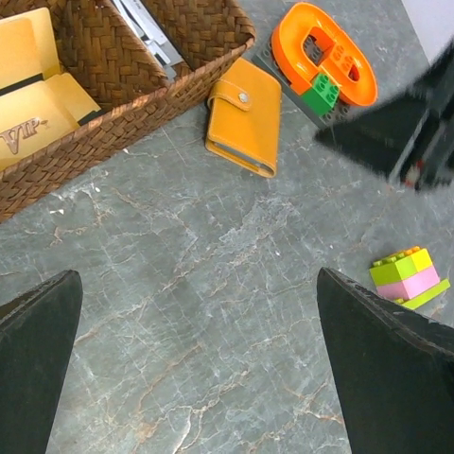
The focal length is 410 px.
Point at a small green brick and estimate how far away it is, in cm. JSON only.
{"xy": [321, 96], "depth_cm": 42.4}
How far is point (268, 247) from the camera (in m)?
0.360
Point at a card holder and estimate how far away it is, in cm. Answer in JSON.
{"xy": [245, 94], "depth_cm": 37.0}
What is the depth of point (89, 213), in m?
0.283
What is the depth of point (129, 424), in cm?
25.4
